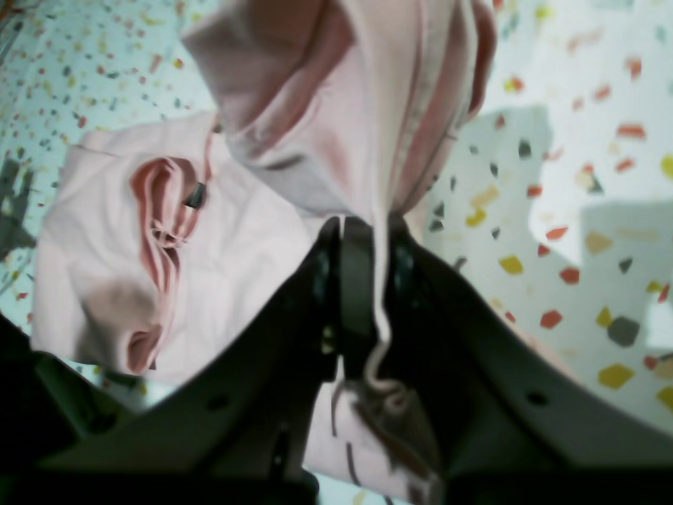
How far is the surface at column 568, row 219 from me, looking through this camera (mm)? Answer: 214 mm or so.
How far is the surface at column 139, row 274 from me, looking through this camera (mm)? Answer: 327 mm or so.
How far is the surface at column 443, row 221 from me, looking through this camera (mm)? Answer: 243 mm or so.
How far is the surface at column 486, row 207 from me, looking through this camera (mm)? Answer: 235 mm or so.
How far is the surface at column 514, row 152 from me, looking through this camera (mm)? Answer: 235 mm or so.
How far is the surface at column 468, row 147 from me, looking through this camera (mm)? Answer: 247 mm or so.
